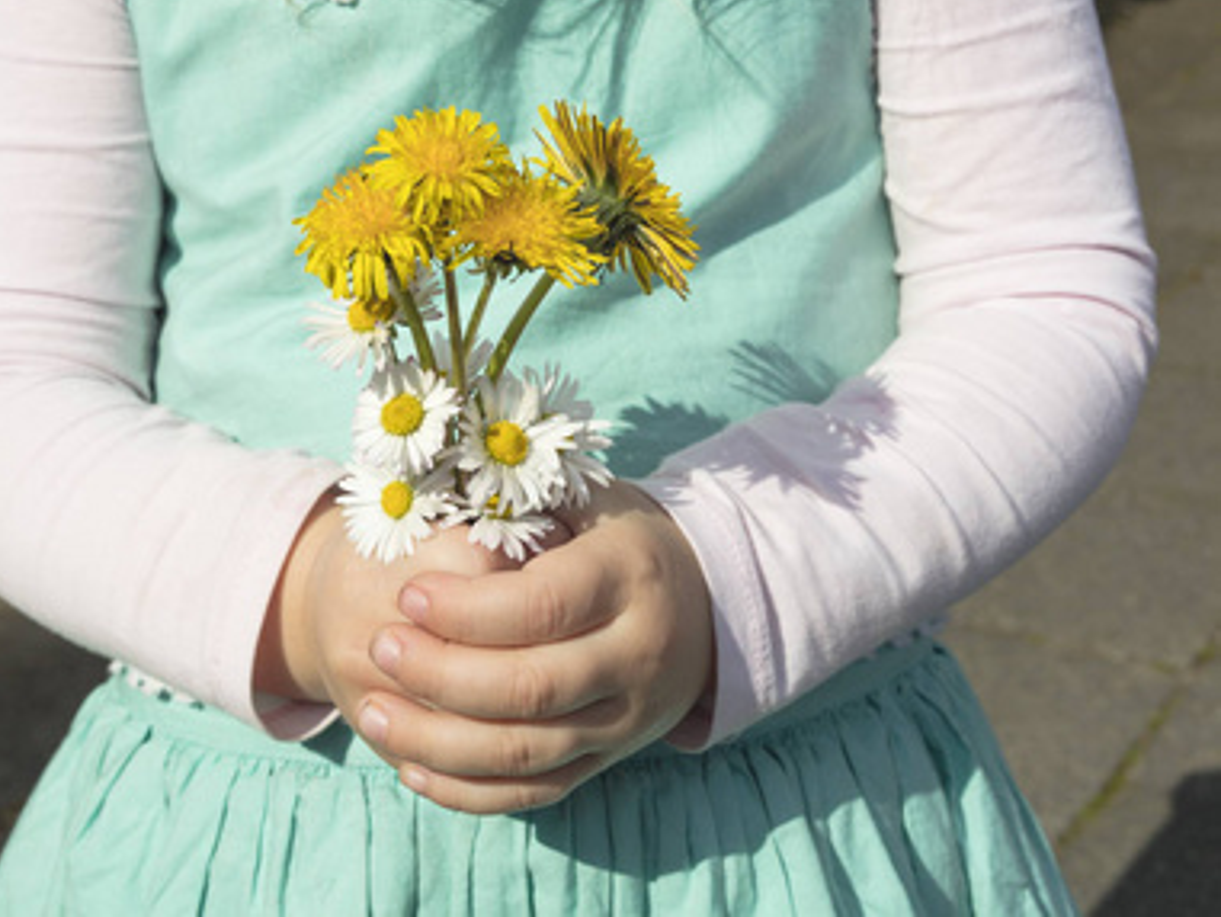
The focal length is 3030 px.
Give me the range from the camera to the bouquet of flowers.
0.635 m, roughly.
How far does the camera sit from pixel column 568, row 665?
Somewhere near 0.650 m.
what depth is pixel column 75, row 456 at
It's roughly 0.736 m from the lens.
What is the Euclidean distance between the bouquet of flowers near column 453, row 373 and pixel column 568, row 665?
Around 0.069 m.
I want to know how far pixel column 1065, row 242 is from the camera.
I'd estimate 0.762 m.
